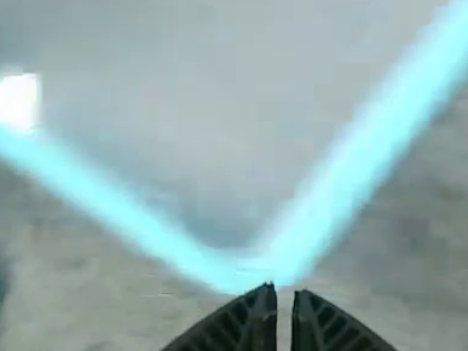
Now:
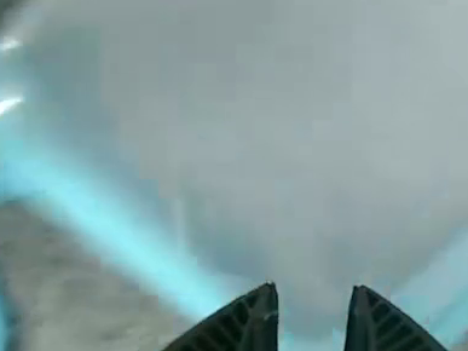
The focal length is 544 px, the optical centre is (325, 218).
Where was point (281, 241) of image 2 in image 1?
[209, 159]
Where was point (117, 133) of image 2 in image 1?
[56, 85]
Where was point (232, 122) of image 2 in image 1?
[149, 62]
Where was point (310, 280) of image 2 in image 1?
[240, 190]
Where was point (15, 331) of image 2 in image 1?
out of view
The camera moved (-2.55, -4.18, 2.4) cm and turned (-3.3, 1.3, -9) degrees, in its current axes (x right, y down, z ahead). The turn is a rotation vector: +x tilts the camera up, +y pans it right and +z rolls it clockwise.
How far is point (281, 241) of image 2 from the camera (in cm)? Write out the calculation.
Same point in image 1: (209, 159)
Lens distortion: small
Corrected for the turn = (209, 159) rotated by (3.3, -1.3, 9) degrees = (208, 108)
Parallax in y = 108 − 241 = -133 px
Pixels from centre = 108 − 218 = -110 px
Depth = (focal length × move down − pixels from centre × move ahead) ÷ parallax = (544 × (-4.18) − (-110) × 2.4) ÷ (-133) = (-2273.92 − (-264)) ÷ (-133) = -2009.92 ÷ (-133) = 15.1 cm
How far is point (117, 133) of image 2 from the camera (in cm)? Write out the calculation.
Same point in image 1: (56, 85)
Lens distortion: small
Corrected for the turn = (56, 85) rotated by (3.3, -1.3, 9) degrees = (63, 7)
Parallax in y = 7 − 133 = -126 px
Pixels from centre = 7 − 218 = -211 px
Depth = (focal length × move down − pixels from centre × move ahead) ÷ parallax = (544 × (-4.18) − (-211) × 2.4) ÷ (-126) = (-2273.92 − (-506.4)) ÷ (-126) = -1767.52 ÷ (-126) = 14.0 cm
